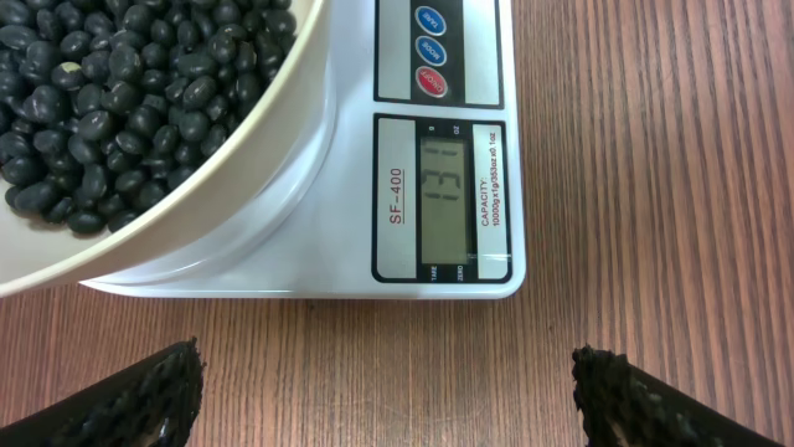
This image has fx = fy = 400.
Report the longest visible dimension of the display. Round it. Roughly 5 centimeters at its longest.
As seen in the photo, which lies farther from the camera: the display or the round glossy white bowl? Probably the display.
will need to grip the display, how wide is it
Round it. It's about 2 centimeters across.
